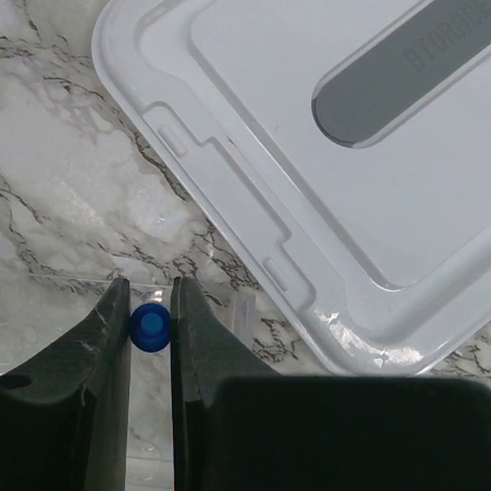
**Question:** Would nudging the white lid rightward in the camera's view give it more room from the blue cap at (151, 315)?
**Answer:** yes

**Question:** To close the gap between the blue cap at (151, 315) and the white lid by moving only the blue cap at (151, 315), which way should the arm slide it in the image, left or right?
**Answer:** right

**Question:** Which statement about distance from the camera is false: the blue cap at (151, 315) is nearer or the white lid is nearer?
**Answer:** the white lid is nearer

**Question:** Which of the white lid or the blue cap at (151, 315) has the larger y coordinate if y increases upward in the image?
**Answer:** the white lid

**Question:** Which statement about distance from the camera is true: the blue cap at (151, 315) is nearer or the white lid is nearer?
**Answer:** the blue cap is nearer

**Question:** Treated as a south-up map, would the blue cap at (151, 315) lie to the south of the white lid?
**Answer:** no

